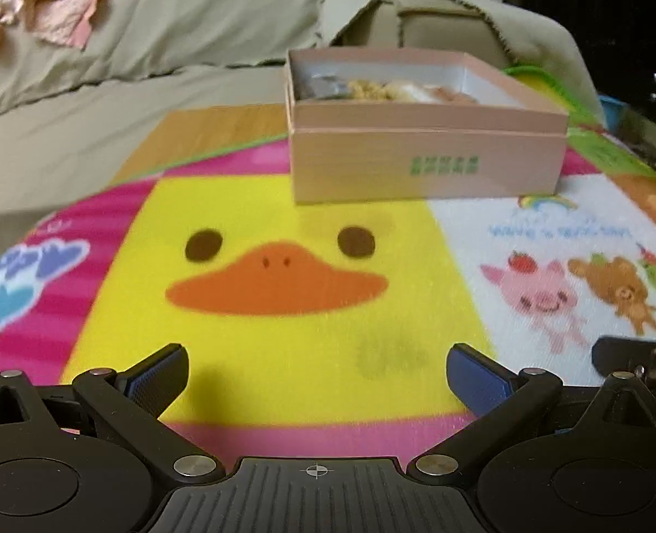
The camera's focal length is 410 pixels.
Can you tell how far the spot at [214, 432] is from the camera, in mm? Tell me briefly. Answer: Looks like 139 mm.
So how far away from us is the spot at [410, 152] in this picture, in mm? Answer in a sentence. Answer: Its depth is about 243 mm.
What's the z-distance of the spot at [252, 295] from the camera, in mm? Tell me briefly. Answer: 197 mm or so.
